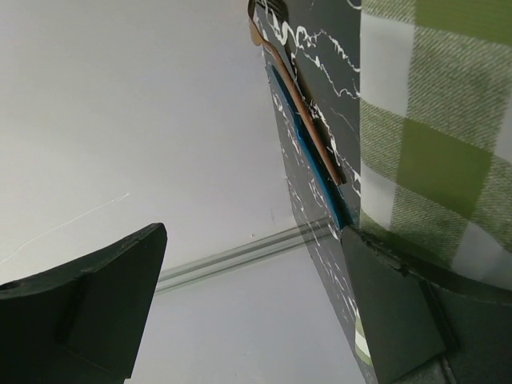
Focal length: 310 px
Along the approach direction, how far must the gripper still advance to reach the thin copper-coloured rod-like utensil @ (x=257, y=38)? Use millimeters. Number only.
220
